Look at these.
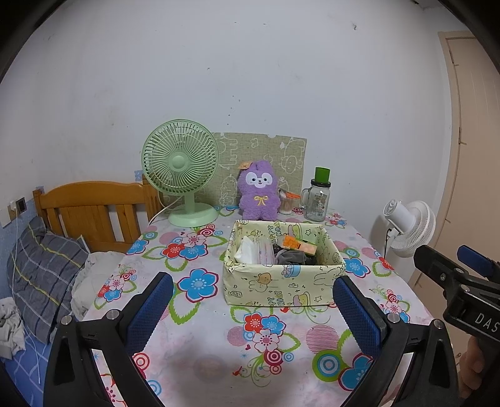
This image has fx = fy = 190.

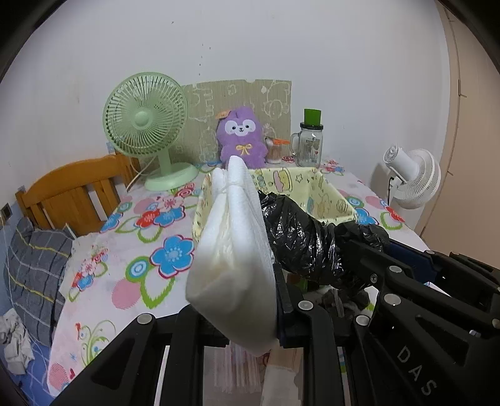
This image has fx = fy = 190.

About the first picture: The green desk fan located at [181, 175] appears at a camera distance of 475 millimeters.
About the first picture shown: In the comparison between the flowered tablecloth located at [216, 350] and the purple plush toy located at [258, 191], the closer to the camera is the flowered tablecloth.
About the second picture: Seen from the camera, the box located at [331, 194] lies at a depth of 264 millimeters.
